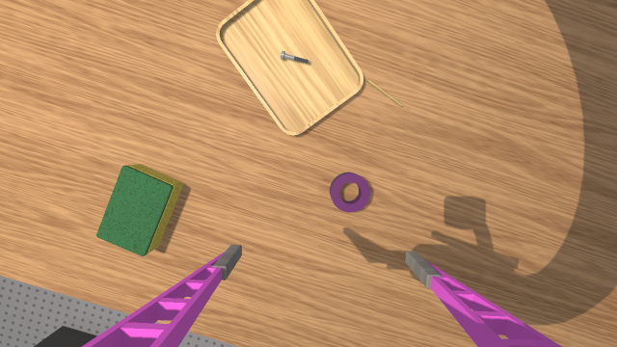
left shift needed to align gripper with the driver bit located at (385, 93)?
no

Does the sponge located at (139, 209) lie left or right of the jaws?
left

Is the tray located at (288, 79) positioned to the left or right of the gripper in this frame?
left

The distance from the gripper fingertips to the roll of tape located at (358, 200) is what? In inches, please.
8.3 in

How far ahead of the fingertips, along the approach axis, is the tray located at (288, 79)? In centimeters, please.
21.4 cm

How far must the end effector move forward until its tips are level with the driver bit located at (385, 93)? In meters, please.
0.214 m

